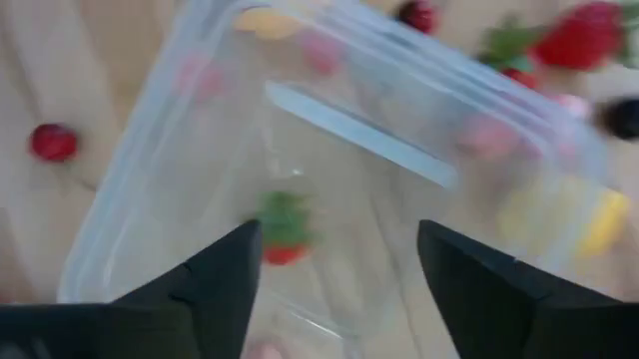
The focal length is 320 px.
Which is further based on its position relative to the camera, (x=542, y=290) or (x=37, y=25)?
(x=37, y=25)

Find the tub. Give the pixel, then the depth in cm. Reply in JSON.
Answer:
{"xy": [150, 189], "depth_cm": 19.8}

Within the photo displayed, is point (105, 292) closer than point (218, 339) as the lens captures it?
No

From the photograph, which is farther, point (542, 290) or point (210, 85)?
point (210, 85)

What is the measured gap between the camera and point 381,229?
19.3 centimetres

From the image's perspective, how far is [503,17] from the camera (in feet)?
0.596

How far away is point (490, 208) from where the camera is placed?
18.9cm

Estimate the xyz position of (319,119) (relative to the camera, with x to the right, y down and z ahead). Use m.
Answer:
(0.000, -0.035, 0.190)

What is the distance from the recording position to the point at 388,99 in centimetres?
18.7

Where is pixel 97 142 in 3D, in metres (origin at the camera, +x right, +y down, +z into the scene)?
(-0.135, -0.023, 0.197)

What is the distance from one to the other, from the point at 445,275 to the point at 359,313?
4.77 inches

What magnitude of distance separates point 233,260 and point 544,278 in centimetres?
6.7

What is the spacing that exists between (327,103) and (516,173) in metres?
0.116

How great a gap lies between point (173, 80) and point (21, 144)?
0.104 meters

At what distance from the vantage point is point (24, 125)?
199mm

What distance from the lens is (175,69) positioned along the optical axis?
0.192 meters

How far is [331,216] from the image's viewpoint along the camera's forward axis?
0.634 feet

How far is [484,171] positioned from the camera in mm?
188
